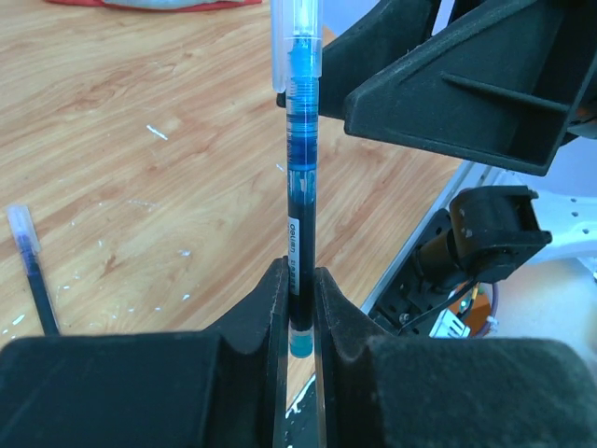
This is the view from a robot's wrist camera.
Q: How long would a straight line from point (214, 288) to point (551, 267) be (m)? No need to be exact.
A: 0.53 metres
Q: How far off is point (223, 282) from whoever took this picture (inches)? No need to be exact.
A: 14 inches
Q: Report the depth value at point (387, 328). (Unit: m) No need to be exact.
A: 0.40 metres
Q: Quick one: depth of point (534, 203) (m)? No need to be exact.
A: 0.35 metres
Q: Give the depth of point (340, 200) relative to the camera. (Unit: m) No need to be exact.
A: 0.46 metres
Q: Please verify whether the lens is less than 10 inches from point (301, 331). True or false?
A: True
